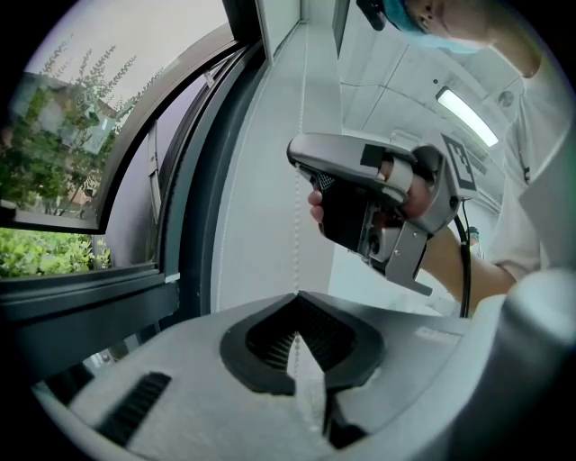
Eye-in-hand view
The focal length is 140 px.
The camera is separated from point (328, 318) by 7.1 cm.
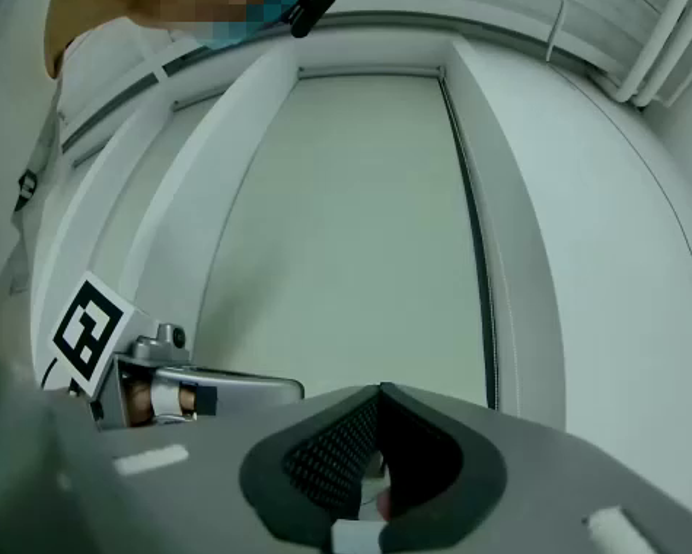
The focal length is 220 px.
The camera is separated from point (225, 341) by 50.9 cm.
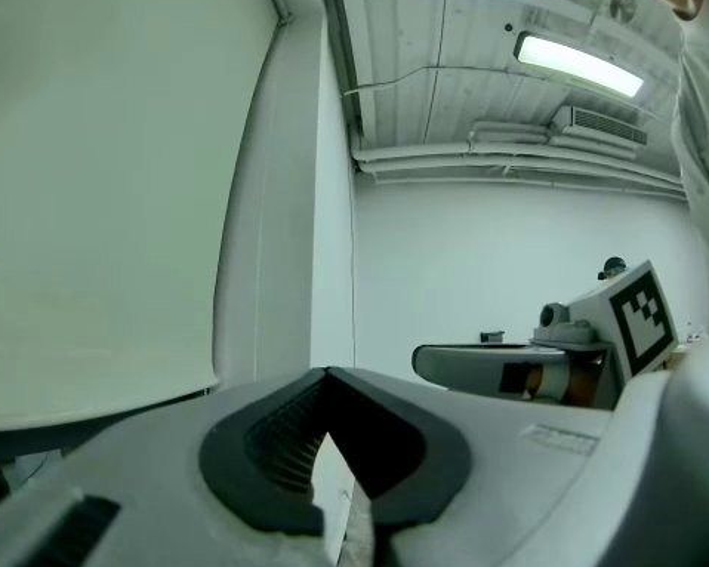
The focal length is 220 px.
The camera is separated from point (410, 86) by 130.2 cm.
